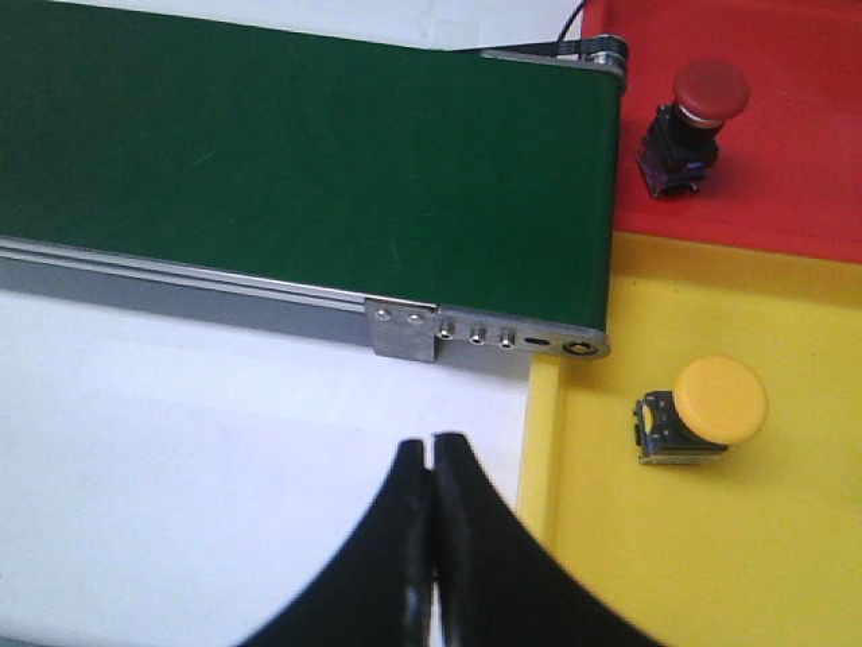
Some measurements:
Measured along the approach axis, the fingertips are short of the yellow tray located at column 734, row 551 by one hundred sixty-four millimetres.
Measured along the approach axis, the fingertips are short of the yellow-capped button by one hundred forty-seven millimetres.
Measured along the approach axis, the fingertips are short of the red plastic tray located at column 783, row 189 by three hundred ten millimetres.
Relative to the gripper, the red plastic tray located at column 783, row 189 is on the right.
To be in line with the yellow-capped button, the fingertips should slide one hundred seventeen millimetres right.
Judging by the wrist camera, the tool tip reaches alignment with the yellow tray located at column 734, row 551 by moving down.
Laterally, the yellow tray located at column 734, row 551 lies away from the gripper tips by one hundred forty-four millimetres right.
